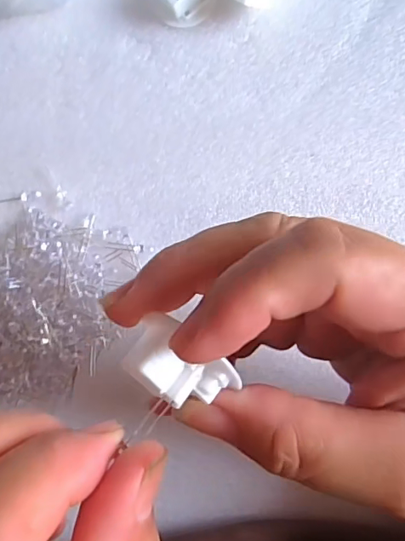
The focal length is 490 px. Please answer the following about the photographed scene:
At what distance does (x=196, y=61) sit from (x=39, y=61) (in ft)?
0.27

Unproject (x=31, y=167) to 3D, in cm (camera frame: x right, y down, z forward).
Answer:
(-8.7, -5.3, 24.9)

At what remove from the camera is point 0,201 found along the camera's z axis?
0.820 ft

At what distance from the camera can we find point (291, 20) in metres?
0.23

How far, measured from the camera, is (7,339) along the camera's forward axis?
0.765 feet

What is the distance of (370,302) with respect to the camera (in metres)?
0.10

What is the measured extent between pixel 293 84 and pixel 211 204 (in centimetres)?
7.0

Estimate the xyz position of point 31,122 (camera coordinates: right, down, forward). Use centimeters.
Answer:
(-8.7, -7.5, 24.8)

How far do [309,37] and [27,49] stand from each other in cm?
14.2

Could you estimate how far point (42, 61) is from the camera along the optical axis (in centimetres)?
24.9

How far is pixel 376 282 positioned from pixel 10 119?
215 mm

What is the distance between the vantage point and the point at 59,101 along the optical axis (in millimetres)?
246

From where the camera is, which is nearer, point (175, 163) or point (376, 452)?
point (376, 452)

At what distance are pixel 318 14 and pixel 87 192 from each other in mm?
142

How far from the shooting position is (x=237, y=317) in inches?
4.13

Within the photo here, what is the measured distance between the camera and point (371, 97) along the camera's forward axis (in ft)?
0.75

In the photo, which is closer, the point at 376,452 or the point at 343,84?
the point at 376,452

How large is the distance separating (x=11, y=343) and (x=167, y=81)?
14.8 cm

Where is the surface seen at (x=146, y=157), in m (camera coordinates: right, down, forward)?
(-0.028, -0.056, 0.241)

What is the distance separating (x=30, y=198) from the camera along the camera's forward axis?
246 millimetres

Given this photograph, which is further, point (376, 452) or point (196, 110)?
point (196, 110)
